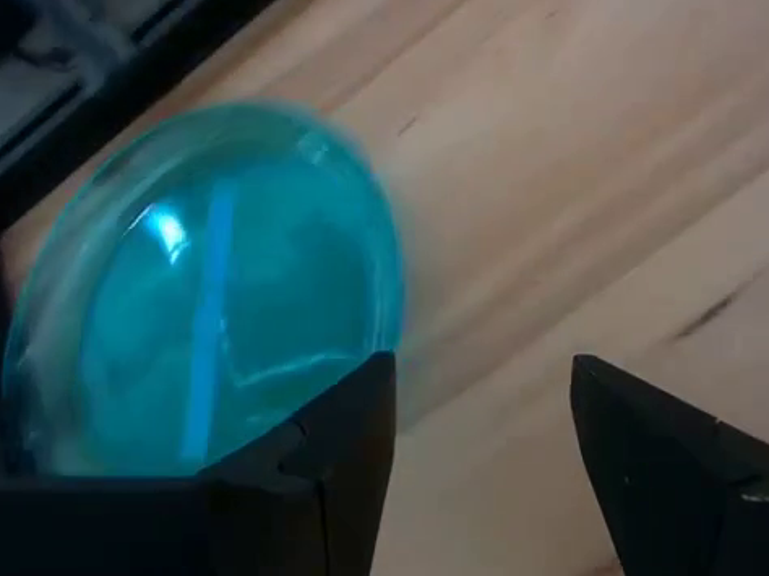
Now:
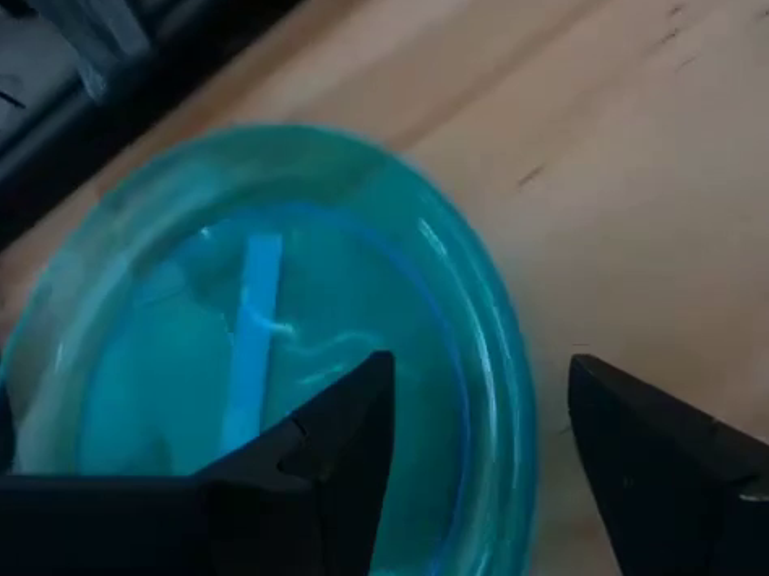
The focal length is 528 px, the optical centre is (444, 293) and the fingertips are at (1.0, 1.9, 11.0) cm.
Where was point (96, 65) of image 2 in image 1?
[96, 70]
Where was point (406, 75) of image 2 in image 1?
[325, 66]
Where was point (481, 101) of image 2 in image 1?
[375, 81]
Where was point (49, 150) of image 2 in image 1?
[57, 135]
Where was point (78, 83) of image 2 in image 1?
[76, 89]
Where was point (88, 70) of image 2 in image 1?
[89, 76]
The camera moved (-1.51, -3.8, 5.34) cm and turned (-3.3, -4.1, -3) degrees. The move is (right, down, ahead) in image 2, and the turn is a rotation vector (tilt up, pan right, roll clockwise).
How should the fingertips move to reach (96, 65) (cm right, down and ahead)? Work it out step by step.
Match in image 1: (96, 70)
Lens distortion: small
Without the rotation = (96, 70) rotated by (3.3, 4.1, 3) degrees = (152, 27)
Disparity in x = 152 - 96 = 56 px
Pixels from centre = 152 - 444 = -292 px
Depth = (focal length × move right - pixels from centre × move ahead) / disparity = (528 × (-1.51) - (-292) × 5.34) / 56 = (-797.28 - (-1559.28)) / 56 = 762 / 56 = 13.6 cm
Right of the camera ≈ -9.1 cm
Down from the camera ≈ -6.0 cm
Offset = (right, down, depth) - fingertips = (-9.1, -6.0, 13.6) - (1.0, 1.9, 11.0) = (-10.1, -7.9, 2.6) cm
If I closed now, would that point be between the fingertips? no
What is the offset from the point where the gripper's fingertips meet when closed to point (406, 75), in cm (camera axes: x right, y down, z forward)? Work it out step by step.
Match in image 1: (325, 66)
Lens distortion: small
Without the rotation = (325, 66) rotated by (3.3, 4.1, 3) degrees = (374, 27)
Disparity in y = 27 - 75 = -48 px
Pixels from centre = 27 - 293 = -266 px
Depth = (focal length × move down - pixels from centre × move ahead) / disparity = (528 × (-3.8) - (-266) × 5.34) / (-48) = (-2006.4 - (-1420.44)) / (-48) = -585.96 / (-48) = 12.2 cm
Right of the camera = (x - centre x) × depth / focal length = (406 - 444) × 12.2 / 528 = -0.9 cm
Down from the camera = (y - centre y) × depth / focal length = (75 - 293) × 12.2 / 528 = -5.0 cm
Offset = (right, down, depth) - fingertips = (-0.9, -5.0, 12.2) - (1.0, 1.9, 11.0) = (-1.9, -6.9, 1.2) cm
If I closed now, would that point be between the fingertips? no
